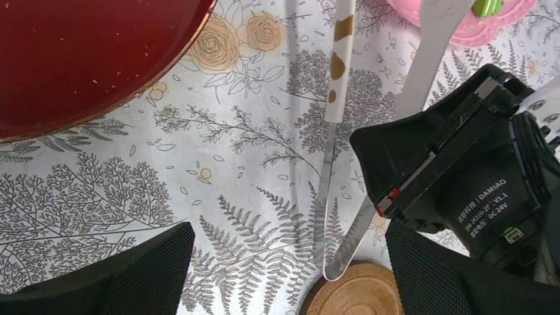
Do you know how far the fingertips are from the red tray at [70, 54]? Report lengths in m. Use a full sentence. The red tray at [70, 54] sits 0.173 m from the gripper's fingertips.
